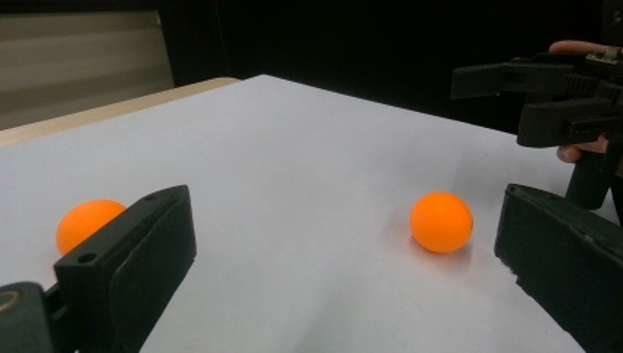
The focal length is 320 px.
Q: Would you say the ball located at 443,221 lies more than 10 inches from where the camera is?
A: no
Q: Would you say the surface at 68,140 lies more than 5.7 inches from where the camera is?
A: yes
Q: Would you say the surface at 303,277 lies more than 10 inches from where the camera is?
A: no
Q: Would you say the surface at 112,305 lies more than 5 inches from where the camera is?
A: no
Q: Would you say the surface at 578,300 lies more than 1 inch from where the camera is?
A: yes
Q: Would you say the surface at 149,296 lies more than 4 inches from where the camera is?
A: no
